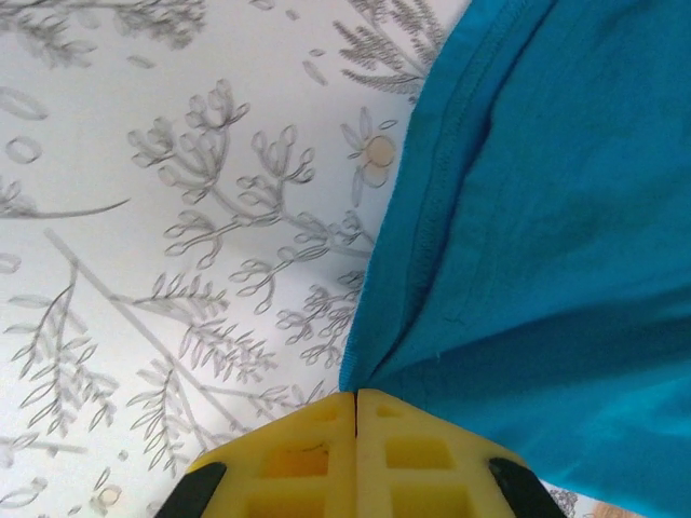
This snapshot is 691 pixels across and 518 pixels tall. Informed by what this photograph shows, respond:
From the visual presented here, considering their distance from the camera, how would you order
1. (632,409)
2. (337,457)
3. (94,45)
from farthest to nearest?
(632,409), (94,45), (337,457)

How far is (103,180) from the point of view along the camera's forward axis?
0.378ft

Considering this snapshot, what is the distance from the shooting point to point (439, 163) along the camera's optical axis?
150 mm

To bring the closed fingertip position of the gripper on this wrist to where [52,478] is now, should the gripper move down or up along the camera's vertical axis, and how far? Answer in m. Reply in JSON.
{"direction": "down", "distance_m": 0.031}

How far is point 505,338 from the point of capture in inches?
6.68

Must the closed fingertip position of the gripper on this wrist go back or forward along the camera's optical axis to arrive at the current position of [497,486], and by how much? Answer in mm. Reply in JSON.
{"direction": "back", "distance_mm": 37}

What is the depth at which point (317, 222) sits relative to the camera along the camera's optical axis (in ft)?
0.463

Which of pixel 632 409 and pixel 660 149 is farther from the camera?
pixel 632 409

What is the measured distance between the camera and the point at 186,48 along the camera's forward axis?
0.385 ft

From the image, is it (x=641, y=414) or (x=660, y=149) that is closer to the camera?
(x=660, y=149)

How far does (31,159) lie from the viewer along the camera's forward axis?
109 millimetres

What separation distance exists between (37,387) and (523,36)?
0.196 meters

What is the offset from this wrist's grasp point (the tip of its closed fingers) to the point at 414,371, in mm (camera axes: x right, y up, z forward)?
(22, -7, 63)

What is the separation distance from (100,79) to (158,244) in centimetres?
4.6

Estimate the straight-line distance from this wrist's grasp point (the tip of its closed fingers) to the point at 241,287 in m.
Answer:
0.061

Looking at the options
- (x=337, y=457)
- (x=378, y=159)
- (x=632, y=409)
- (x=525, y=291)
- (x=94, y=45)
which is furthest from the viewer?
(x=632, y=409)

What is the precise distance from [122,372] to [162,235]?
0.143ft

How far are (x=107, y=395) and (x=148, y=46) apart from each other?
10.2 centimetres

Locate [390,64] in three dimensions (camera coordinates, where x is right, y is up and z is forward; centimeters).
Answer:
(1.4, 6.6, 14.0)

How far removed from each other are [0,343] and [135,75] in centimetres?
8.2

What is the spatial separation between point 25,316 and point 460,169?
0.472ft

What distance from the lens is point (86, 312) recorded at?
120 millimetres

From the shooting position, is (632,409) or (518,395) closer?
(518,395)

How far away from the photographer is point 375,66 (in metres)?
0.139

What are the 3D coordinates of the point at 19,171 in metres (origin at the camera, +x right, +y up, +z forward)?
(-0.085, 0.023, 0.108)

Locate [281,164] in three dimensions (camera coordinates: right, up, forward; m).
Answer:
(-0.021, 0.030, 0.133)

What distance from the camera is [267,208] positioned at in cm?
13.4
